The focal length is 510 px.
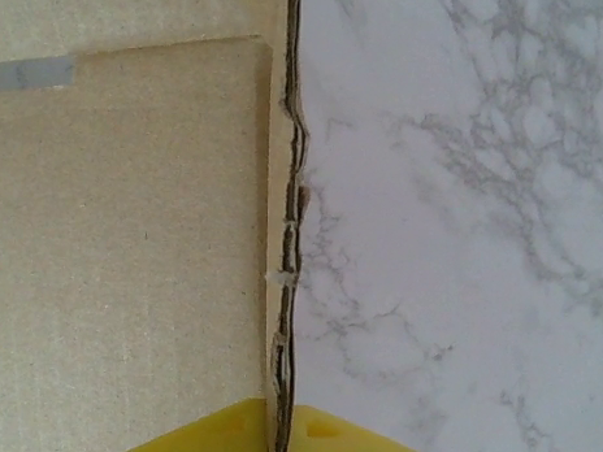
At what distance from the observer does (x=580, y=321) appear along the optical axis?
1.248 feet

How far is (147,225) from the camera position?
0.495ft

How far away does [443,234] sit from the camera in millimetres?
296

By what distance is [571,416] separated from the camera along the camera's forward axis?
39.0cm

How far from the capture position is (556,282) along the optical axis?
35.9cm

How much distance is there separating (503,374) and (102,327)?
27.7 cm

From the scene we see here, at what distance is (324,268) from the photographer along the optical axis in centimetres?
25.4

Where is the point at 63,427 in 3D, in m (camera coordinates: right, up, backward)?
(-0.075, -0.064, -0.156)

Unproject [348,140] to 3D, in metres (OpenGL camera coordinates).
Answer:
(0.023, 0.042, -0.253)

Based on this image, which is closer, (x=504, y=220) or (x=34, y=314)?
(x=34, y=314)

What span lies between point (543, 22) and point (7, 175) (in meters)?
0.31

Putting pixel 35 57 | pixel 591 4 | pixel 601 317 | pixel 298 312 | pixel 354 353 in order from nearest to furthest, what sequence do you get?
pixel 35 57, pixel 298 312, pixel 354 353, pixel 591 4, pixel 601 317

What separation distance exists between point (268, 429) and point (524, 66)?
304 mm

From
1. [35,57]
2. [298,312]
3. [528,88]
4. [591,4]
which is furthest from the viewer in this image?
[591,4]

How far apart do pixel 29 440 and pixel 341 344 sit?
0.15m

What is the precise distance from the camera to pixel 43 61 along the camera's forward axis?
0.14 metres

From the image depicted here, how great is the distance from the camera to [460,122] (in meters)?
0.29

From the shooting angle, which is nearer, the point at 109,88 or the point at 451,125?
the point at 109,88

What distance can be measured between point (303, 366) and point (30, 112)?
6.67 inches

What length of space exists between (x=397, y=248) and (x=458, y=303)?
0.204 feet

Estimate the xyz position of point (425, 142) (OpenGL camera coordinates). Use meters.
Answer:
(0.067, 0.045, -0.281)

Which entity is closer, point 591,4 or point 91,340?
point 91,340

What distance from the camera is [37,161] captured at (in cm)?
14.7
